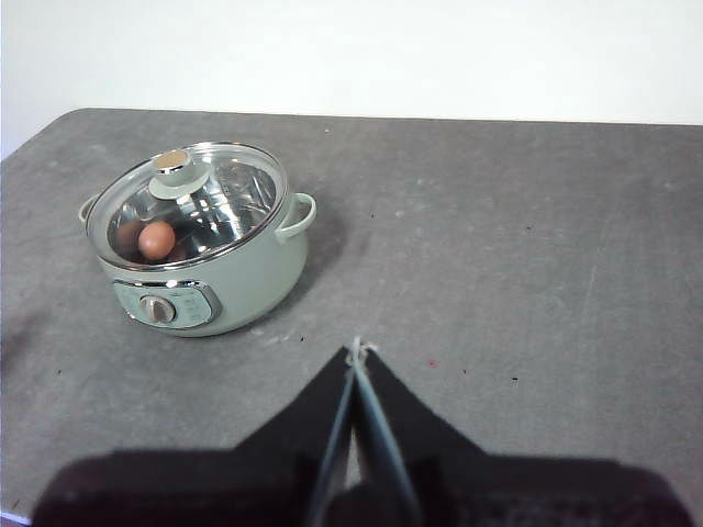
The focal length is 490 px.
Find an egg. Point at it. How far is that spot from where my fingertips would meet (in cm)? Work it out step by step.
Where the fingertips would meet: at (359, 357), depth ~ 13.4 cm
Egg: at (155, 239), depth ~ 62.8 cm
Forward = object depth - fingertip depth = 62.8 - 13.4 = 49.4 cm
Right of the fingertips ~ -25.9 cm
Down from the fingertips ~ -5.4 cm
Distance = sqrt(forward**2 + right**2 + down**2) = sqrt(49.4**2 + (-25.9)**2 + (-5.4)**2) = 56.0 cm
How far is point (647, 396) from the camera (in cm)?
49.5
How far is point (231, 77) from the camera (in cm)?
96.0
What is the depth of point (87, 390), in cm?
57.9
